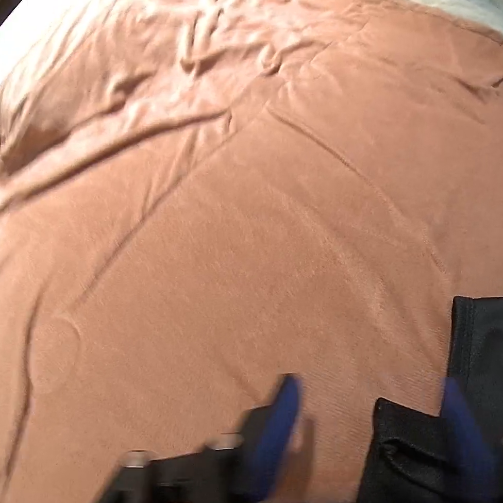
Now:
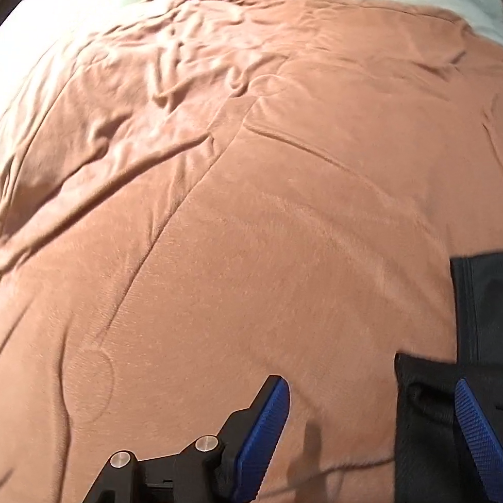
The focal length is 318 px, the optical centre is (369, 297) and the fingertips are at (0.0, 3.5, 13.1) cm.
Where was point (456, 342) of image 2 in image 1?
[442, 390]
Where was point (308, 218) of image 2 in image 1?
[312, 222]
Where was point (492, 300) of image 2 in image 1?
[489, 350]
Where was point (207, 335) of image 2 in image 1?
[180, 331]
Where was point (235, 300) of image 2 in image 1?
[217, 298]
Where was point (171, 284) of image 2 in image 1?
[154, 265]
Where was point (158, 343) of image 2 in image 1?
[129, 328]
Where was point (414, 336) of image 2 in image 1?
[399, 376]
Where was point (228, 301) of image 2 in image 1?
[209, 297]
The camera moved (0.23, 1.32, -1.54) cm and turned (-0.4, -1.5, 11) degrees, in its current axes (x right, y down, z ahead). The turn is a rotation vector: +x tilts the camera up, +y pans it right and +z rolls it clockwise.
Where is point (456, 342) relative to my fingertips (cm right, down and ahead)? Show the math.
Match in image 1: (442, 390)
Lens distortion: small
With the camera's turn undone = (442, 390) rotated by (0.4, 1.5, -11) degrees = (467, 372)
Shift in y = 372 - 342 = 30 px
Pixels from centre = 372 - 297 = 75 px
Depth = (focal length * move down - pixels from centre * move ahead) / shift = (318 * 1.32 - 75 * (-1.54)) / 30 = (419.76 - (-115.5)) / 30 = 535.26 / 30 = 17.8 cm
Right of the camera ≈ 5.1 cm
Down from the camera ≈ 2.6 cm
Offset = (right, down, depth) - fingertips = (5.1, 2.6, 17.8) - (0.0, 3.5, 13.1) = (5.1, -0.9, 4.7) cm
Would the fingertips close on that exact spot? no
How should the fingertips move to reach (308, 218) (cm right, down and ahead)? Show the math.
Match in image 1: (312, 222)
Lens distortion: too large to triangulate
Estimated depth ≈ 21.5 cm
Right of the camera ≈ -4.2 cm
Down from the camera ≈ -5.6 cm
Offset = (right, down, depth) - fingertips = (-4.2, -5.6, 21.5) - (0.0, 3.5, 13.1) = (-4.2, -9.1, 8.4) cm
Would the fingertips close on that exact spot? no
